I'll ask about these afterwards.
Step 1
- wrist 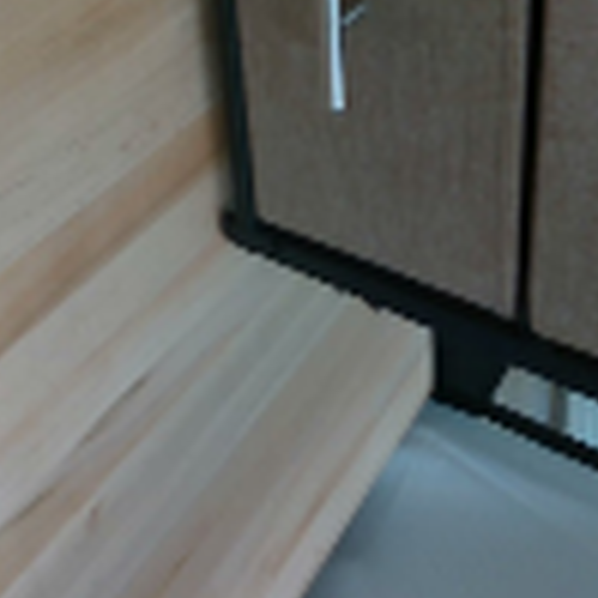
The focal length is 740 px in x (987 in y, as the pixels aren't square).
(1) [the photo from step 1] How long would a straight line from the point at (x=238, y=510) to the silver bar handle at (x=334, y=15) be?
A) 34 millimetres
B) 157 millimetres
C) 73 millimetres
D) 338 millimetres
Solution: D)
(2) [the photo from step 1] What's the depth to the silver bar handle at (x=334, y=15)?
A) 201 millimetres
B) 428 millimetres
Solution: B)
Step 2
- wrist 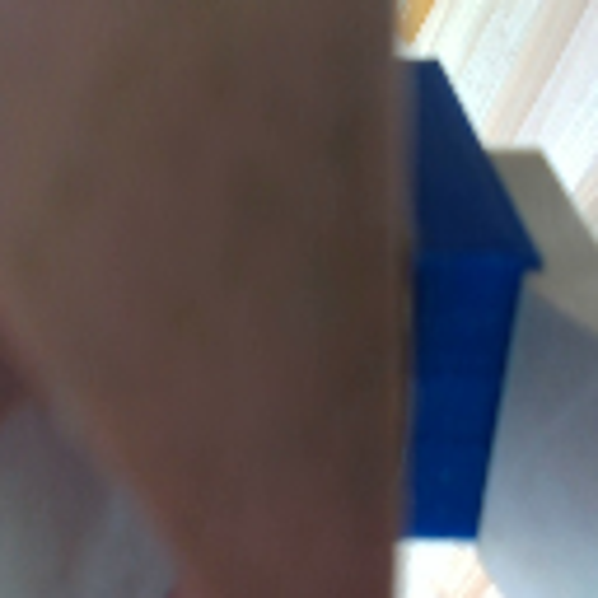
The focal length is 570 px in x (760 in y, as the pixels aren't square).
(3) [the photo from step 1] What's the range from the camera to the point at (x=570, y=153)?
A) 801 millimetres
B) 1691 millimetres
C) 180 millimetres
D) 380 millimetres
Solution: D)
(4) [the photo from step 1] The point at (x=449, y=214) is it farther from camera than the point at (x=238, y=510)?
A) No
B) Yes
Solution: A)
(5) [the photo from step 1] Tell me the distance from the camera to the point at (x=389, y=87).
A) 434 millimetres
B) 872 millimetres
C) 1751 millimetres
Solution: A)
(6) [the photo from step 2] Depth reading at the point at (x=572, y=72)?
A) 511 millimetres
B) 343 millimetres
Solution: A)
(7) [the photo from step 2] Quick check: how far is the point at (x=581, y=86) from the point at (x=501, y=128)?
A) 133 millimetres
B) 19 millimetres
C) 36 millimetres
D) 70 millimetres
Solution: D)
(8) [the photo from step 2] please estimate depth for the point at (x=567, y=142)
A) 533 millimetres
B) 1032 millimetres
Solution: A)
